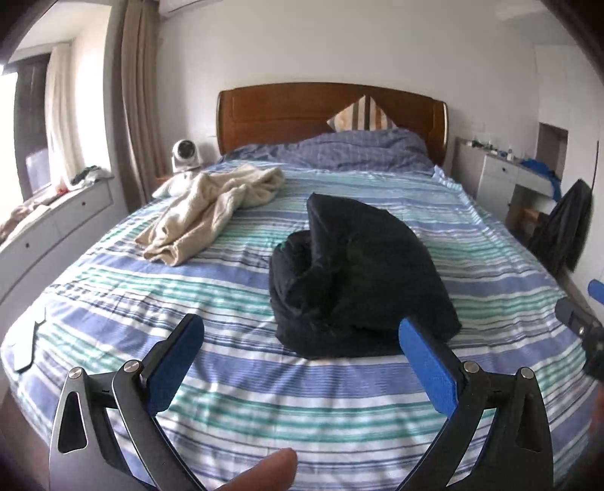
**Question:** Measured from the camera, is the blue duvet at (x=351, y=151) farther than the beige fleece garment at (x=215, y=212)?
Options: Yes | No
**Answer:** Yes

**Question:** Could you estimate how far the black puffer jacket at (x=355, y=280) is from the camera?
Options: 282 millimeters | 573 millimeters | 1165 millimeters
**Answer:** 282 millimeters

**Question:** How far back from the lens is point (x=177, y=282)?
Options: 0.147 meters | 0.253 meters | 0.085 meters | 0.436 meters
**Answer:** 0.436 meters

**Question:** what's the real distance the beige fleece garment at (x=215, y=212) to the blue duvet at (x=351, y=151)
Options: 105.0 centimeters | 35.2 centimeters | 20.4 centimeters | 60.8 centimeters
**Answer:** 105.0 centimeters

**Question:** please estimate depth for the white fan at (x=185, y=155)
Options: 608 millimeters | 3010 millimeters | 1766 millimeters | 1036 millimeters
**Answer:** 1766 millimeters

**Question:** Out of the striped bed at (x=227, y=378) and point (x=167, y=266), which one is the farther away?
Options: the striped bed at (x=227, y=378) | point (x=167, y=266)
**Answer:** point (x=167, y=266)

